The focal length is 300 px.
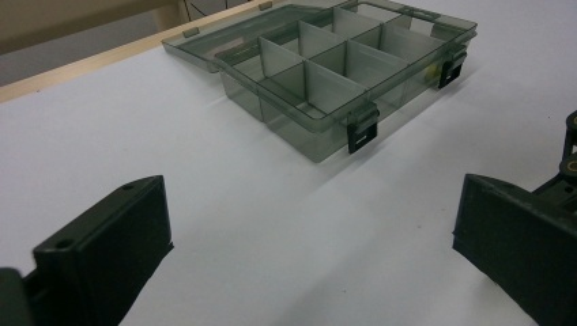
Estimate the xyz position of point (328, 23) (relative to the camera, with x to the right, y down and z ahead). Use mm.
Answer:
(43, -149, 314)

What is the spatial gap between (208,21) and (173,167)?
337mm

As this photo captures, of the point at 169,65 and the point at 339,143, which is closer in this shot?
the point at 339,143

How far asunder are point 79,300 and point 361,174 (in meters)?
0.177

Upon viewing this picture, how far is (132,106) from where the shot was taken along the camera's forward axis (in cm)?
28.3

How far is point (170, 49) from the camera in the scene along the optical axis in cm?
34.9

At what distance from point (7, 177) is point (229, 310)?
212mm

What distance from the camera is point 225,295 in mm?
157

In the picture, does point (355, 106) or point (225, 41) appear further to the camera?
point (225, 41)

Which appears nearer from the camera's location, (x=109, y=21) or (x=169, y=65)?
(x=169, y=65)

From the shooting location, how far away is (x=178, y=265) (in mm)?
170

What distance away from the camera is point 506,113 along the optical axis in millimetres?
245

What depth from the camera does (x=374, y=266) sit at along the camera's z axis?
0.162 meters

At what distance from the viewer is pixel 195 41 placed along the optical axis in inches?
14.16

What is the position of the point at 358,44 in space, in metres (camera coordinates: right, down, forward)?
(0.059, -0.100, 0.246)

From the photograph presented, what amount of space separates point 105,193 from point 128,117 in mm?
90

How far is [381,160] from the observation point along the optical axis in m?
0.216

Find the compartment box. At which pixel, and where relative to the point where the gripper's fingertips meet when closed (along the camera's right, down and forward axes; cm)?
(320, 67), offset (1.5, -8.1, 11.2)
